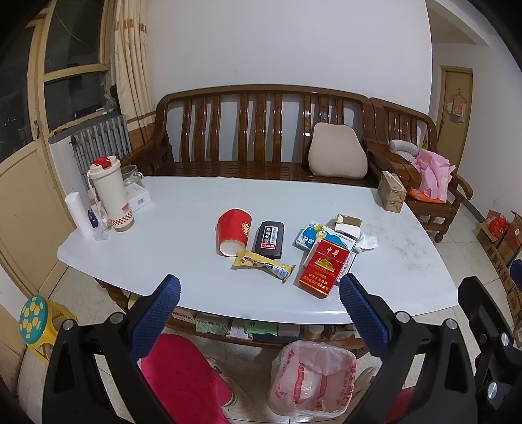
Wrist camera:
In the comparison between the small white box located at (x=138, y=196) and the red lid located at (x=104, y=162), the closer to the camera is the red lid.
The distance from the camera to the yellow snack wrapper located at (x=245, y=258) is 0.346 meters.
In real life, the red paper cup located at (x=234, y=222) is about 0.098 meters long.
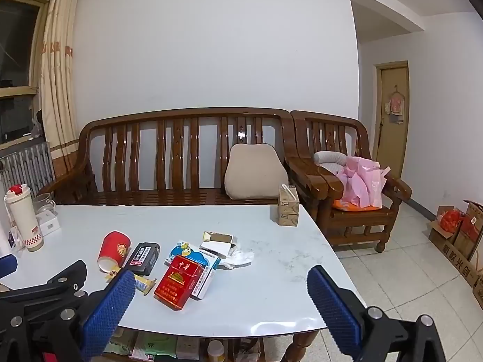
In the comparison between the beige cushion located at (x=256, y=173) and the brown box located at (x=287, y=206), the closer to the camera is the brown box.
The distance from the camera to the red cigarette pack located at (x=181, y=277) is 0.354 meters.
